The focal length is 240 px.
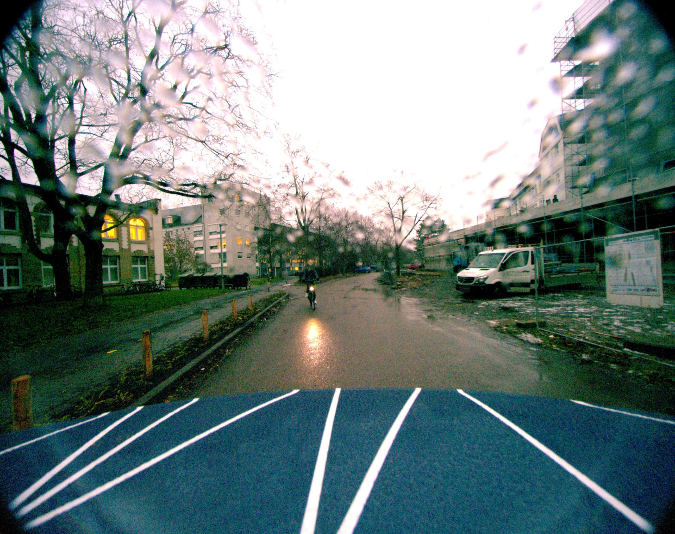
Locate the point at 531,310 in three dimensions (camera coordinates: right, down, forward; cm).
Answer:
(675, 143, 831)

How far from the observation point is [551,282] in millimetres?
10990

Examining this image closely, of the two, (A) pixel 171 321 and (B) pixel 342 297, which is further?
(B) pixel 342 297

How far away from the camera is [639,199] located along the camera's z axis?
14986 mm

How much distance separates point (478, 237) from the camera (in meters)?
32.9

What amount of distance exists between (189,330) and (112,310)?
5.55 metres

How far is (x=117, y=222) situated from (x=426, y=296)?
20.6 metres

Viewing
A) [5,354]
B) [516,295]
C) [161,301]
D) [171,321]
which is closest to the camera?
[5,354]

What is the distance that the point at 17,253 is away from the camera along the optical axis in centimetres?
1502

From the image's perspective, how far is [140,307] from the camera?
36.9 ft

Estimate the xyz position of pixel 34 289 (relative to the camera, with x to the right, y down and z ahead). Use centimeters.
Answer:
(-2005, 128, 1563)

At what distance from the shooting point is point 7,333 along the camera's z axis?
646 centimetres

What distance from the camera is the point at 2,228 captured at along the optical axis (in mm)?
17145

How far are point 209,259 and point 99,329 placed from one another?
162 feet

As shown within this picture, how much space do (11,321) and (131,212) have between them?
1151 cm

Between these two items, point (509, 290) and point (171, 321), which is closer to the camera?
point (171, 321)

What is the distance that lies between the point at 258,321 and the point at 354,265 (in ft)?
166

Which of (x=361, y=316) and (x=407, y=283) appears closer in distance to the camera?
(x=361, y=316)

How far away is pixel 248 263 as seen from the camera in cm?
5275

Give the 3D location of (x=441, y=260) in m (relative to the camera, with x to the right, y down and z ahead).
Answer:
(16.13, -1.37, 37.27)

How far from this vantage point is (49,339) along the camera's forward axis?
5.80 metres

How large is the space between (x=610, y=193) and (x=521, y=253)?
12.0 m

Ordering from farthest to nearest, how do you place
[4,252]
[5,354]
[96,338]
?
[4,252] → [96,338] → [5,354]
